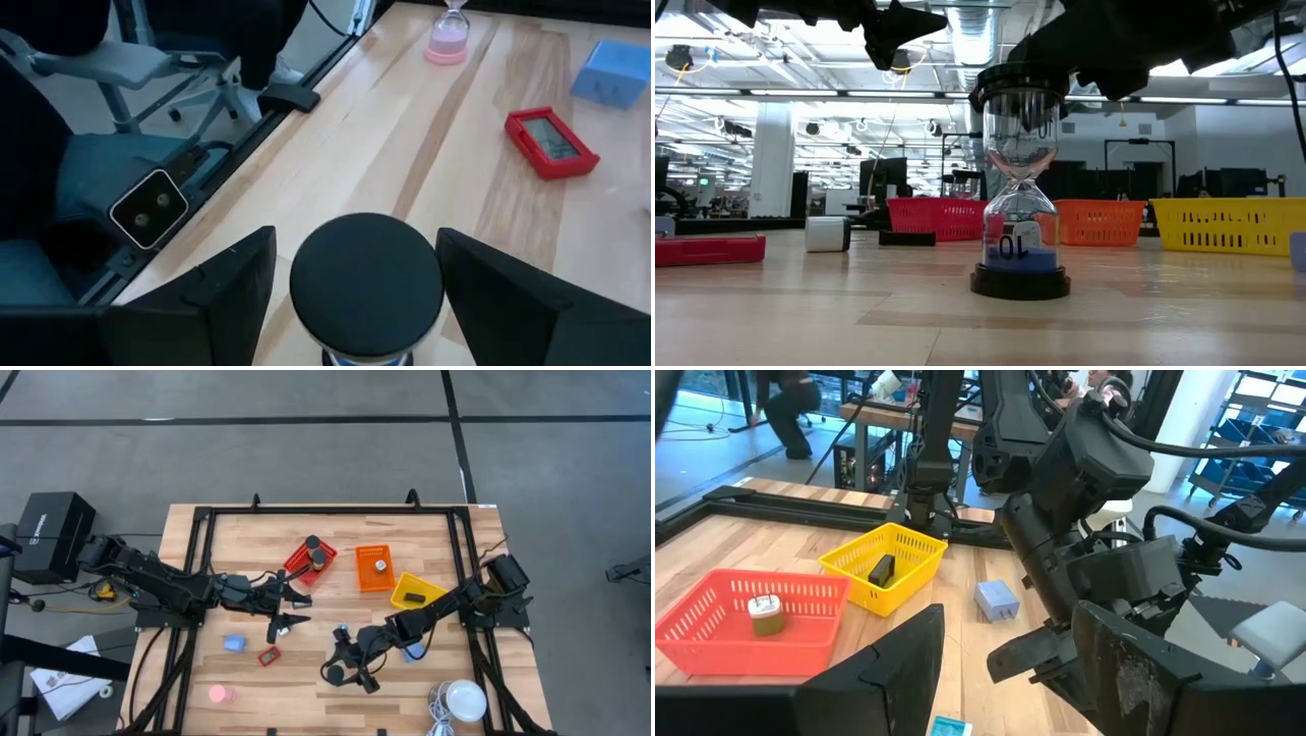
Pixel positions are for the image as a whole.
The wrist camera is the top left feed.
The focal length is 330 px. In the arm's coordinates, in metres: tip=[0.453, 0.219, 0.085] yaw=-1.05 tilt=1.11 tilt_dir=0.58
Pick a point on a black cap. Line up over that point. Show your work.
Black cap: pixel (368, 286)
Going straight down, the gripper lands at: (358, 239)
Offset right in the image: about 0.002 m
Offset up in the image: about -0.021 m
Image right, in the arm's axes = (cos(yaw), sin(yaw)) = (cos(-1.05), sin(-1.05)) = (0.498, -0.867)
Image up, in the arm's axes = (-sin(yaw), cos(yaw)) = (0.867, 0.498)
Move = offset right * image right + offset up * image up = 0.002 * (0.498, -0.867) + (-0.021) * (0.867, 0.498) = (-0.017, -0.012) m
Goal = tip + move = (0.453, 0.219) + (-0.017, -0.012) = (0.436, 0.207) m
Length of the move = sqrt((-0.017)^2 + (-0.012)^2) = 0.021 m
Lined up already (within 0.02 m)? 0.021 >= 0.02, so no
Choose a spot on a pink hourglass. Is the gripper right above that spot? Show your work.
Pink hourglass: pixel (449, 33)
Going straight down, the gripper lands at: (358, 239)
Offset right in the image: about 0.106 m
Offset up in the image: about 0.277 m
Image right, in the arm's axes = (cos(yaw), sin(yaw)) = (cos(-1.05), sin(-1.05)) = (0.498, -0.867)
Image up, in the arm's axes = (-sin(yaw), cos(yaw)) = (0.867, 0.498)
Move = offset right * image right + offset up * image up = 0.106 * (0.498, -0.867) + 0.277 * (0.867, 0.498) = (0.293, 0.046) m
Goal = tip + move = (0.453, 0.219) + (0.293, 0.046) = (0.746, 0.265) m
Length of the move = sqrt(0.293^2 + 0.046^2) = 0.297 m
Lined up (within 0.02 m)? 0.297 >= 0.02, so no
